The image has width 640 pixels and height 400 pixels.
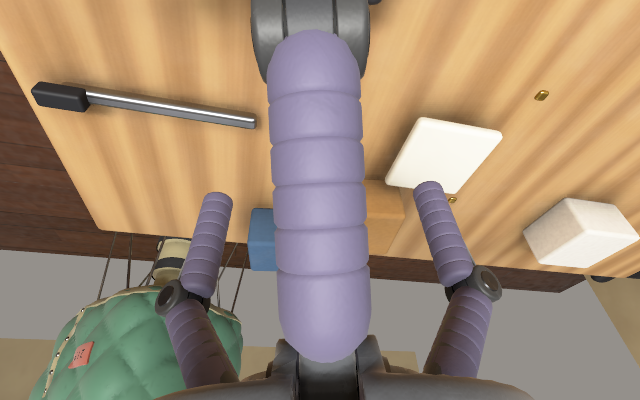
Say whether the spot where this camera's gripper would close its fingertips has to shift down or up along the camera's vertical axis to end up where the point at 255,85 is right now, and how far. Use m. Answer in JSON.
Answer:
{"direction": "up", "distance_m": 0.075}

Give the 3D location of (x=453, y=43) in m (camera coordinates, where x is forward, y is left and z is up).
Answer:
(0.245, -0.104, 0.121)

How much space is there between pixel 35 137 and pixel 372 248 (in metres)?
1.55

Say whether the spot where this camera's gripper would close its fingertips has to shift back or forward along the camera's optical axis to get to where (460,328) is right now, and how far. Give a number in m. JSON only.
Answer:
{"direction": "back", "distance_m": 0.032}

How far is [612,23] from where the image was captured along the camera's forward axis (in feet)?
0.78

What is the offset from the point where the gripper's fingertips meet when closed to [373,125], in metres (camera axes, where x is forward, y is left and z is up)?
(0.173, -0.052, 0.050)

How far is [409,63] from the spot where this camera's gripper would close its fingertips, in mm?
171

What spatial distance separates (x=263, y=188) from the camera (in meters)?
0.37

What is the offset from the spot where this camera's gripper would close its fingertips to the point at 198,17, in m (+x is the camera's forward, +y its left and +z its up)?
(0.095, 0.087, 0.109)

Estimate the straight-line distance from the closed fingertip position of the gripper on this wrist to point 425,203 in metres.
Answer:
0.05

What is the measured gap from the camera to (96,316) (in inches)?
26.59

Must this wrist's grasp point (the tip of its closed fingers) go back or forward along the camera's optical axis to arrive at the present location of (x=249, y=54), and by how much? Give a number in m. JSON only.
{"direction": "forward", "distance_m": 0.117}

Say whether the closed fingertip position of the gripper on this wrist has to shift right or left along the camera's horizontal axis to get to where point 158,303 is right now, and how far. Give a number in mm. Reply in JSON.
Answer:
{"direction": "left", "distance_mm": 60}

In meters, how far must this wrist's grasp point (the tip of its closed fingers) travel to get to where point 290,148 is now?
0.09

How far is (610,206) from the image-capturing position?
1.318 ft

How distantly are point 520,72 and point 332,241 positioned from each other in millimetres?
302

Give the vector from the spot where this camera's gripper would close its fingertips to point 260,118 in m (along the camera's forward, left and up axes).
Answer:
(0.163, 0.055, 0.054)

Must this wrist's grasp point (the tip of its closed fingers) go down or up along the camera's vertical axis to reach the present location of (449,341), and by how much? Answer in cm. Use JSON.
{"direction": "down", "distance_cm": 6.5}

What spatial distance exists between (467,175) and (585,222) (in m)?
0.17

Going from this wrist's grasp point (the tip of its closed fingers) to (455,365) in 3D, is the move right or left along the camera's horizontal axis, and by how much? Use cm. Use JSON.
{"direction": "right", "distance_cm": 3.8}
